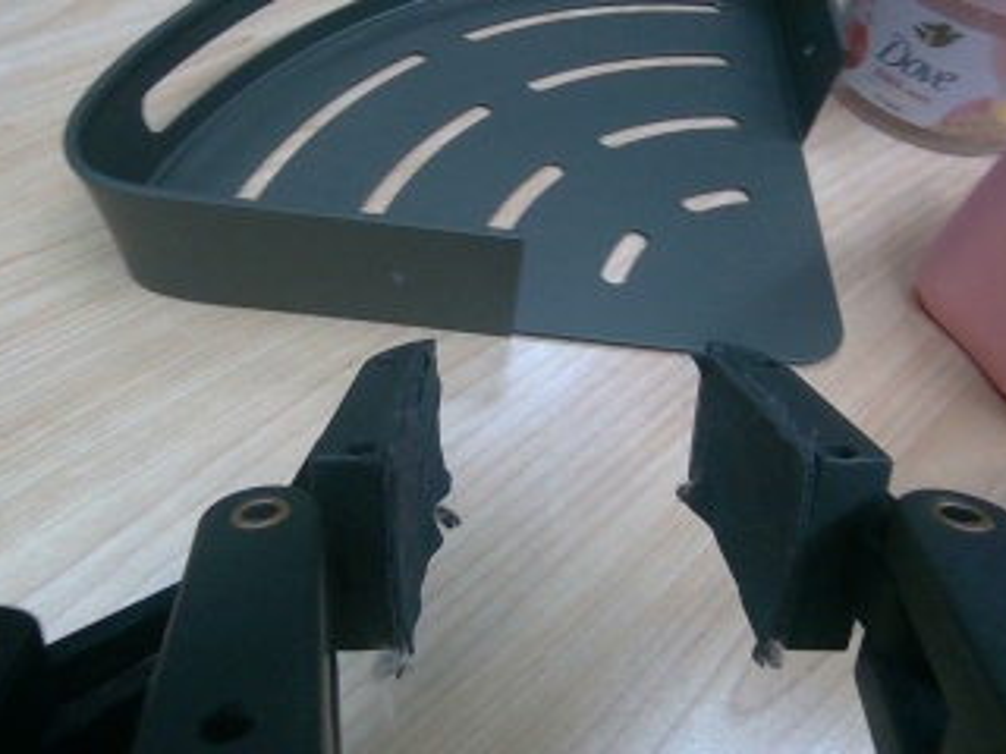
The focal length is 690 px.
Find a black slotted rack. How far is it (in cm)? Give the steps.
Position in the image: (479, 164)
Edge pixels: (79, 172), (805, 180)
Apparent size = √((805 - 79)² + (180 - 172)²) = 726 px
Actual size ≈ 22.9 cm
Distance from the camera = focal length · actual size / apparent size = 690 · 22.9 / 726 = 21.8 cm
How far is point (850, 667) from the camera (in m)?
0.156
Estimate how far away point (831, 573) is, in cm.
7.7
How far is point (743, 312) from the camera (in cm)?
21.0
